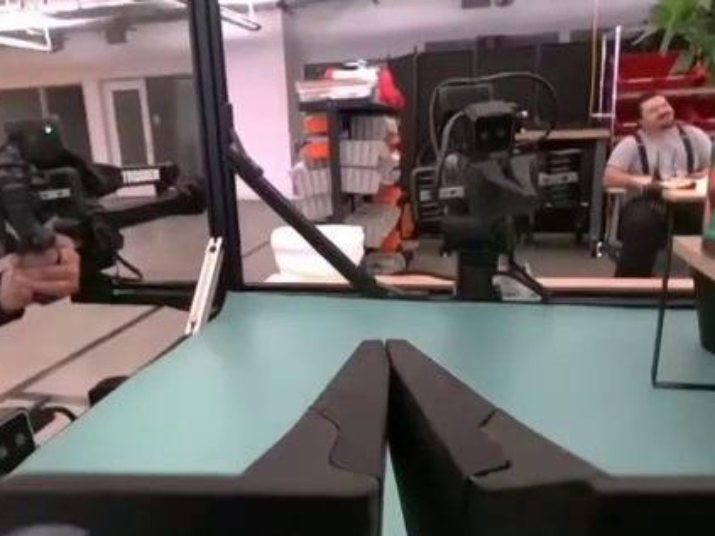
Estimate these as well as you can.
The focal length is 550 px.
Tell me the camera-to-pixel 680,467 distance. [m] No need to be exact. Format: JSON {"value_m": 0.4}
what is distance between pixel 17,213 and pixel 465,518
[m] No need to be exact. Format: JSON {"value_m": 0.8}
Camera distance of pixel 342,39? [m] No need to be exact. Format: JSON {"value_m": 4.9}
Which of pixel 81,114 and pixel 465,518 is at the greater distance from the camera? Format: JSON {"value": "pixel 81,114"}
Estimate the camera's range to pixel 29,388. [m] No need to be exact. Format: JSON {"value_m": 2.4}
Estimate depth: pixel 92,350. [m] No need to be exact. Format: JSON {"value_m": 2.8}
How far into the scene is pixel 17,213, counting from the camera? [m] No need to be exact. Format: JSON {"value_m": 0.7}
